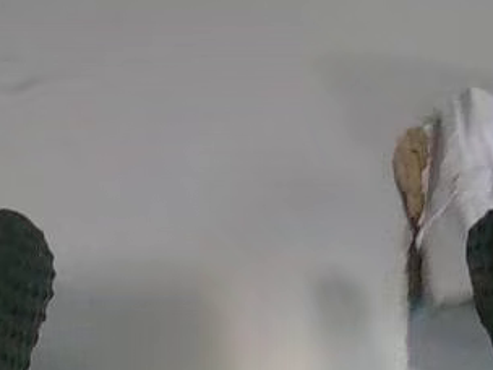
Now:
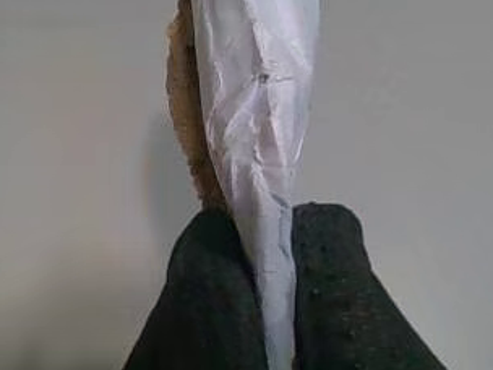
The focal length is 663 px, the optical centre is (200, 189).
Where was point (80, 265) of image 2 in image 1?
[124, 330]
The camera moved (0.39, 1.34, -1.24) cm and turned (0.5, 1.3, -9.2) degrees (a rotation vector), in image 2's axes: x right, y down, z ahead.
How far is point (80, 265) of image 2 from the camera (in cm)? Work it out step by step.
Match in image 1: (124, 330)
Lens distortion: small
Corrected for the turn = (124, 330) rotated by (-0.5, -1.3, 9.2) degrees = (86, 321)
Shift in y = 321 − 265 = 56 px
Pixels from centre = 321 − 189 = 132 px
Depth = (focal length × move down − pixels from centre × move ahead) / shift = (663 × 1.34 − 132 × (-1.24)) / 56 = (888.42 − (-163.68)) / 56 = 1052.1 / 56 = 18.8 cm
